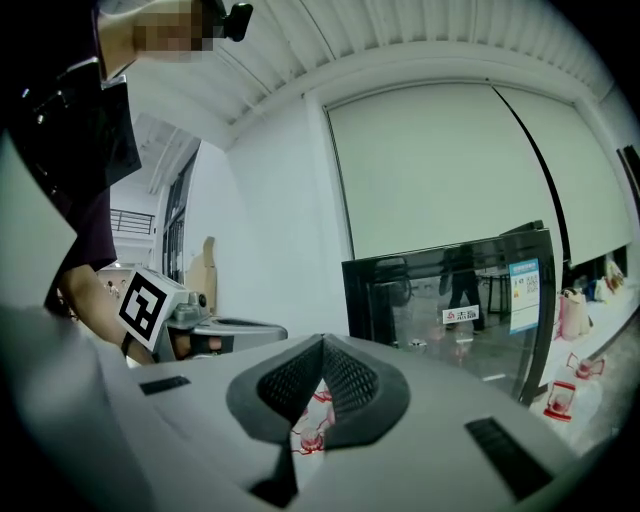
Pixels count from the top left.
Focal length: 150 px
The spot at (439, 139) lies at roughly 73.4 cm from the camera.
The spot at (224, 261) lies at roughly 134.9 cm from the camera.
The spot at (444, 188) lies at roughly 74.8 cm from the camera.
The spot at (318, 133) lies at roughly 90.0 cm from the camera.
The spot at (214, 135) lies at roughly 125.1 cm from the camera.
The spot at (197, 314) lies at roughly 15.4 cm from the camera.
